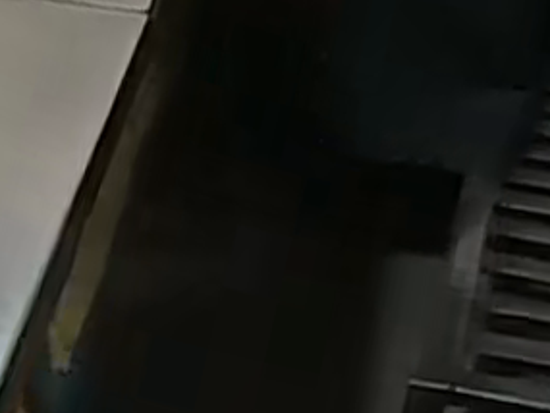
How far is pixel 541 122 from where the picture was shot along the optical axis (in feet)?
4.792

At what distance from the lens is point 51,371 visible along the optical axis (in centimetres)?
121.2

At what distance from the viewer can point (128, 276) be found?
1.256m

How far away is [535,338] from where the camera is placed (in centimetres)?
120.9

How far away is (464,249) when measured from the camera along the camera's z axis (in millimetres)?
1483

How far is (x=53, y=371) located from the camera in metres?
1.211

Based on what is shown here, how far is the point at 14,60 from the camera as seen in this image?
2.731ft

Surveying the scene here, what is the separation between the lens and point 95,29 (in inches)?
32.37
